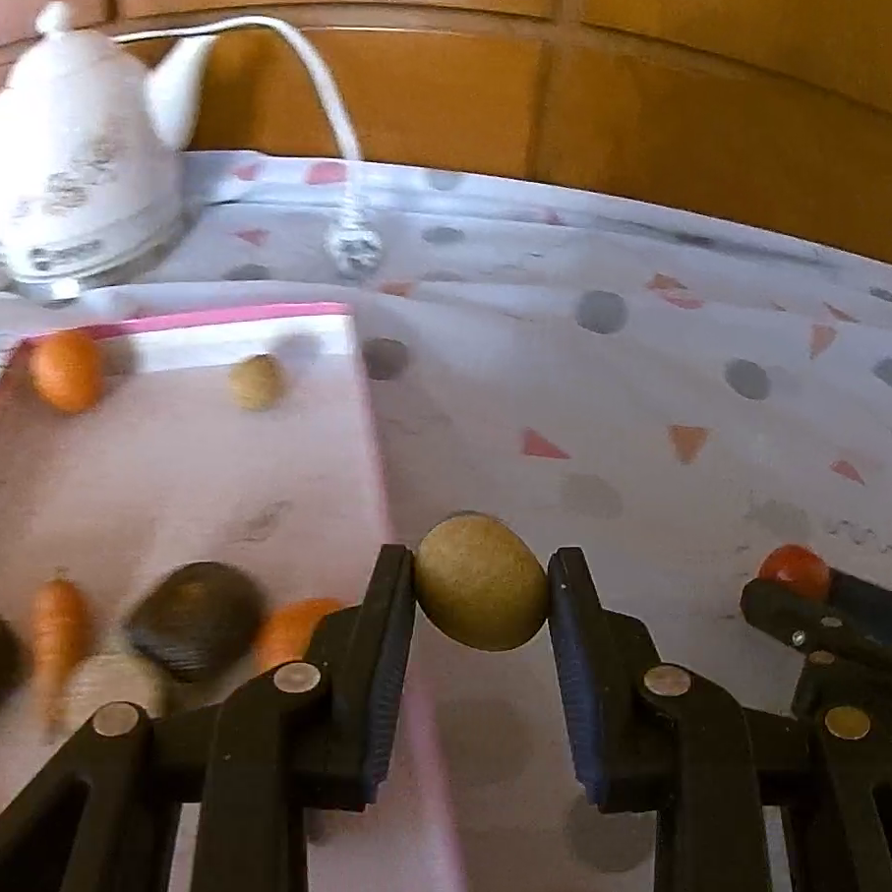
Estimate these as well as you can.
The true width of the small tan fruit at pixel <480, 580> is 0.03 meters.
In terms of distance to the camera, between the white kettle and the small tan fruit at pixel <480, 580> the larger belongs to the white kettle.
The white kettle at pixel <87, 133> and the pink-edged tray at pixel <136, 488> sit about 0.23 meters from each other.
